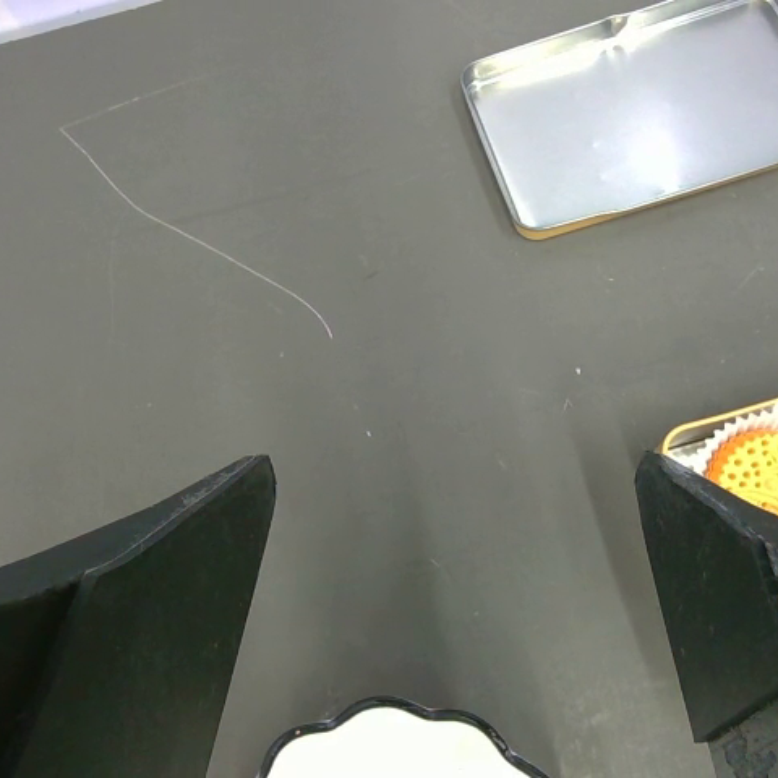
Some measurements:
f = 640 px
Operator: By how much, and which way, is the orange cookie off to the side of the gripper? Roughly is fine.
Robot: Roughly 13 centimetres right for the orange cookie.
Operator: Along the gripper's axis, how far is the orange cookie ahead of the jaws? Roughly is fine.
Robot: 6 centimetres from the fingertips.
